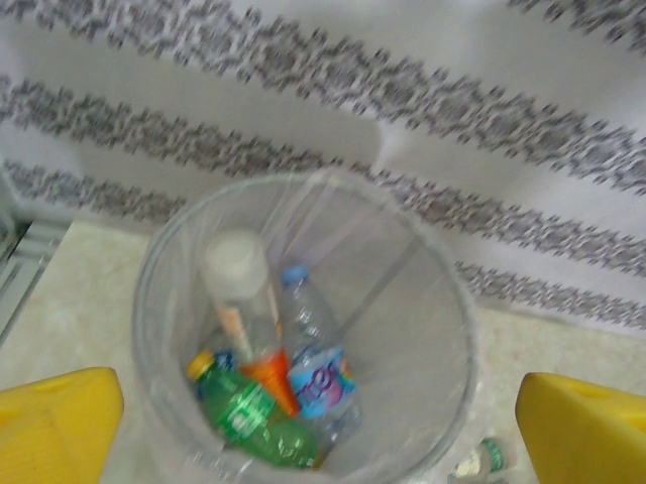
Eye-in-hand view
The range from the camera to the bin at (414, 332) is 14.9 in.
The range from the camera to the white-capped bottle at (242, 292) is 14.0 in.
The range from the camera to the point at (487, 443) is 20.4 in.
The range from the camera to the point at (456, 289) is 13.4 in.
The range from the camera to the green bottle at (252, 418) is 15.9 in.
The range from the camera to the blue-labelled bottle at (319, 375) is 17.0 in.
